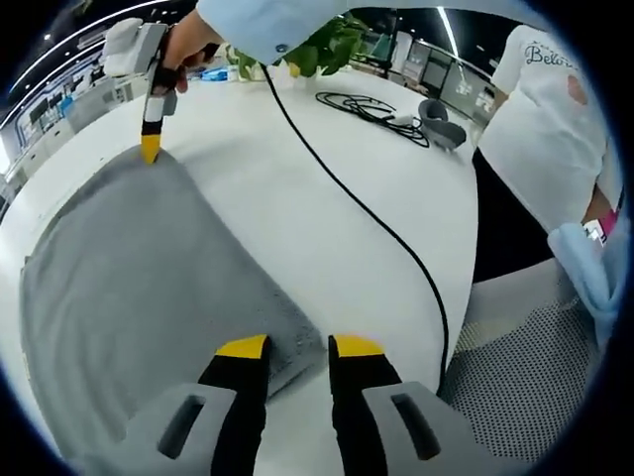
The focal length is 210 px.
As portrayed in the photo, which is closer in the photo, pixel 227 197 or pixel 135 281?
pixel 135 281

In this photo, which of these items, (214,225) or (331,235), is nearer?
(214,225)

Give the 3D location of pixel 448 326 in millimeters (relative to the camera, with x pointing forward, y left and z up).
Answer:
(154, -127, -78)

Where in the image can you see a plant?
(327, 50)

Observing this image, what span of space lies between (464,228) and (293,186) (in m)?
0.239

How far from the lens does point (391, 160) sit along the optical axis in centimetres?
30.5

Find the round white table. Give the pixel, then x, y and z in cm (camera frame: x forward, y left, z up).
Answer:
(327, 188), at (23.3, -1.8, 6.0)

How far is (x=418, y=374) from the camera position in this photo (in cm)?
12.7

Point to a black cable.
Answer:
(396, 238)

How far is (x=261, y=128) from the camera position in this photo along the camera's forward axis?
1.008ft

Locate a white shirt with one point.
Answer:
(555,119)

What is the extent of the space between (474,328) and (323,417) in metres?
0.163

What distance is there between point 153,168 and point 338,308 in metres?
0.281

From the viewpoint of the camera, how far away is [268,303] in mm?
135

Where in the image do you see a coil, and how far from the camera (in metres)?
(376, 104), 0.517 metres

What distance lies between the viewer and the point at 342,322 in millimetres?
147

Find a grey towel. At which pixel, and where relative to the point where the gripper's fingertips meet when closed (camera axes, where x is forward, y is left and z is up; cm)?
(139, 268), offset (1.5, 14.9, 2.7)

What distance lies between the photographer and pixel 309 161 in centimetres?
26.2

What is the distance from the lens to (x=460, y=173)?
0.352 metres

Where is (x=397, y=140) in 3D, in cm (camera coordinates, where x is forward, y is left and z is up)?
(36.7, -17.6, 20.7)

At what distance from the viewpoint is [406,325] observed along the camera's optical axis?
0.497ft

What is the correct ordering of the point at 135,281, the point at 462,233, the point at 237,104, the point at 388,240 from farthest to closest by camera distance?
the point at 237,104 > the point at 462,233 > the point at 388,240 > the point at 135,281

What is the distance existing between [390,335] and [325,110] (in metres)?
0.446
